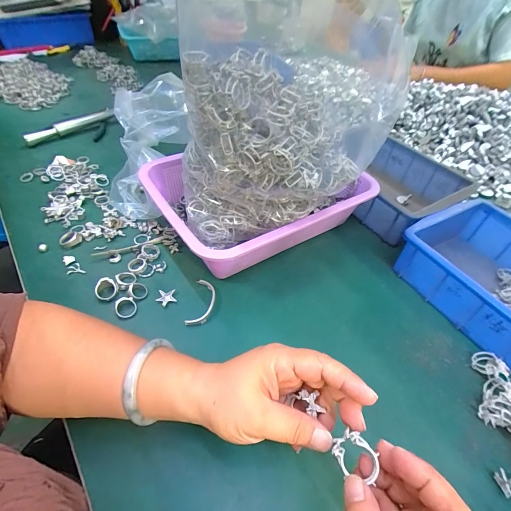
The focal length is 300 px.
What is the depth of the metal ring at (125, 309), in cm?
35.5
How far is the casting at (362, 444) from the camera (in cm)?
19.7
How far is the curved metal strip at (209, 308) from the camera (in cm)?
37.0
